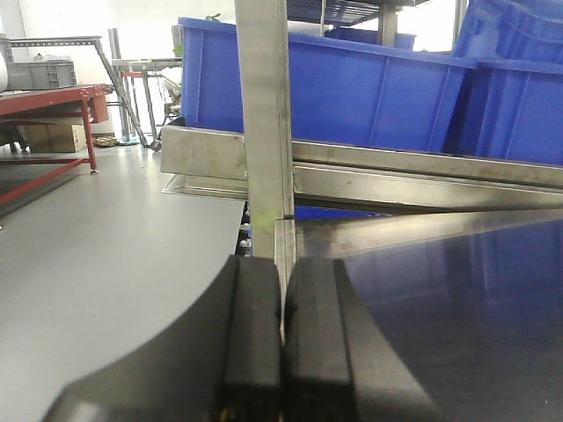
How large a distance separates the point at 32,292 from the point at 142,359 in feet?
6.022

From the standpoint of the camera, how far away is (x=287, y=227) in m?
0.574

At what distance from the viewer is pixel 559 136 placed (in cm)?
66.9

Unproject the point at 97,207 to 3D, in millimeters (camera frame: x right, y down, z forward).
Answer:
(-1021, 106, 2580)

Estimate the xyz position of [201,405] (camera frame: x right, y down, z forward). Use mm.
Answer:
(-10, 30, 60)

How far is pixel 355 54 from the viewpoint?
67.6cm

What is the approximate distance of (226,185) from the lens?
25.77 inches

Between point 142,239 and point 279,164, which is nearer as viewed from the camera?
point 279,164

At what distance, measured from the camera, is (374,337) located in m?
0.081

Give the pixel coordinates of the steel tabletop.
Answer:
[440, 300]

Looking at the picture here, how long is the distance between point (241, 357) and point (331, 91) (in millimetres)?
656

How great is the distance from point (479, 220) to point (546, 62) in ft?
0.829

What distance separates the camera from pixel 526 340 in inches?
13.15

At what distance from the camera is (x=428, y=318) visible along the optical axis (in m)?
0.364

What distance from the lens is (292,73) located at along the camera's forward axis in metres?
0.676

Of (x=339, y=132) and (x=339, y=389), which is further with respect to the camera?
(x=339, y=132)

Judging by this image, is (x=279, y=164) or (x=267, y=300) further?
(x=279, y=164)

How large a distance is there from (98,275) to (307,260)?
181.0 cm
